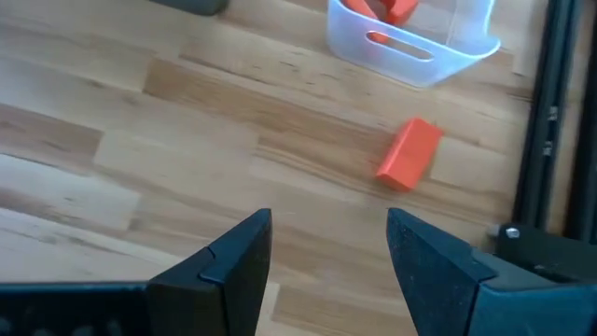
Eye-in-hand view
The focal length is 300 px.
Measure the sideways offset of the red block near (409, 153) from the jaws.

Right by 80mm.

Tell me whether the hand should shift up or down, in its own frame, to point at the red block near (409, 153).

Down.

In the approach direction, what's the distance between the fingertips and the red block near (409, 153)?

157mm.

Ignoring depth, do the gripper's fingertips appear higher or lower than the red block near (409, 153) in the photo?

Lower.

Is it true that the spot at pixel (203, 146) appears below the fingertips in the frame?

No.

